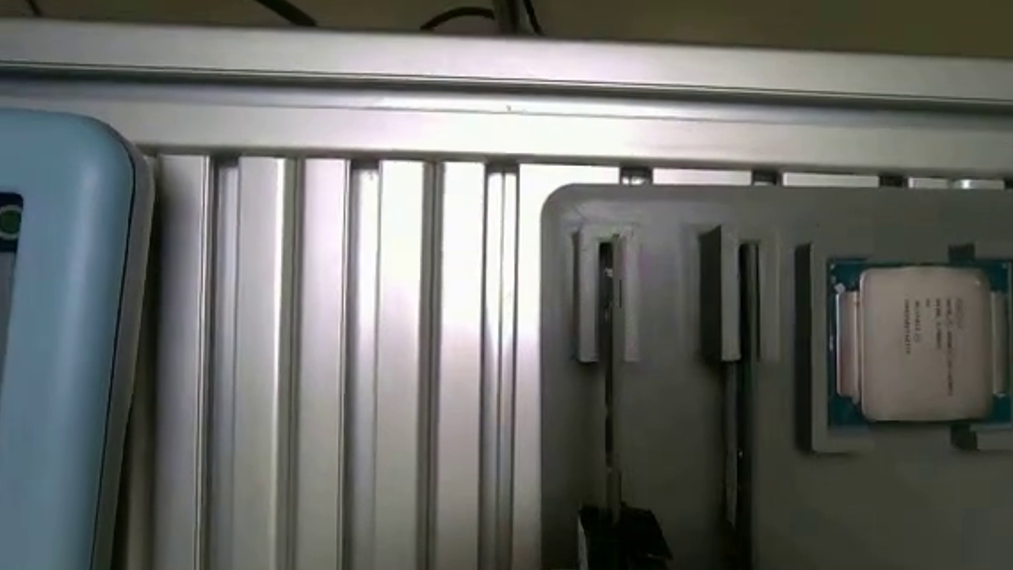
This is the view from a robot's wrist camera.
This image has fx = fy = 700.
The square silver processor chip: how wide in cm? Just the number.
3.9

